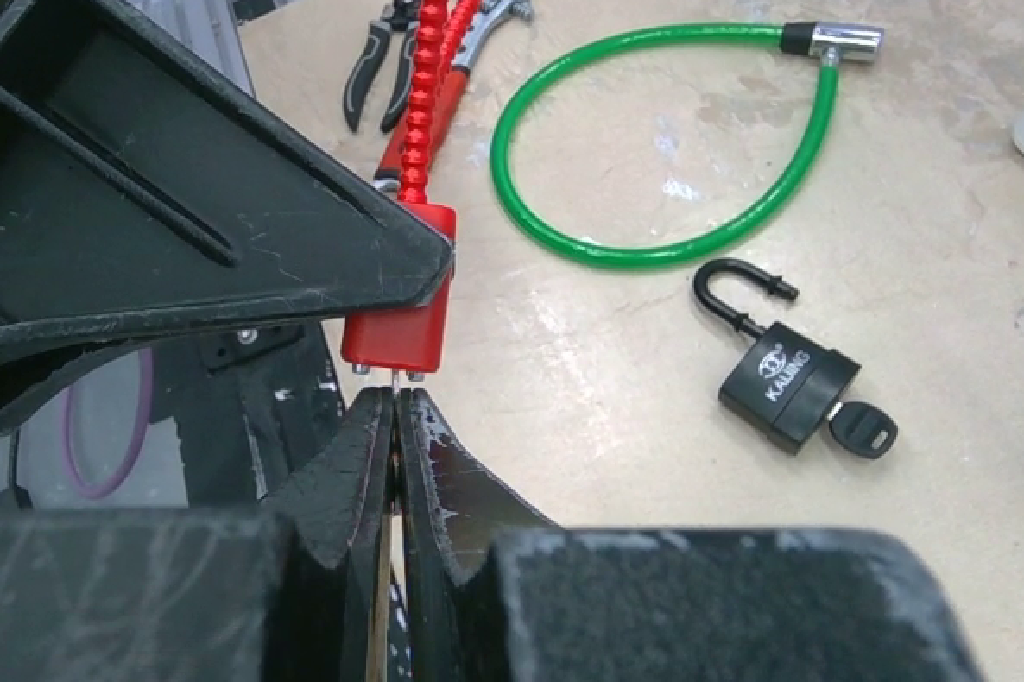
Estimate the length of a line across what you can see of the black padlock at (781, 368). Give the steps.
Actual size: about 5.6 cm
Edges: (731, 410), (814, 343)
Apparent size = sqrt((814 - 731)^2 + (410 - 343)^2) = 107 px
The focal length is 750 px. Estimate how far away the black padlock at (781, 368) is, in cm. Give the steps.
Distance from the camera = focal length * actual size / apparent size = 750 * 5.6 / 107 = 39.3 cm
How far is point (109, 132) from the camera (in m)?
0.128
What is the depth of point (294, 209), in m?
0.128
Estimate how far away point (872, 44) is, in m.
0.468
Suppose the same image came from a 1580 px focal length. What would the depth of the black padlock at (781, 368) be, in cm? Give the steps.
Distance from the camera = focal length * actual size / apparent size = 1580 * 5.6 / 107 = 82.7 cm
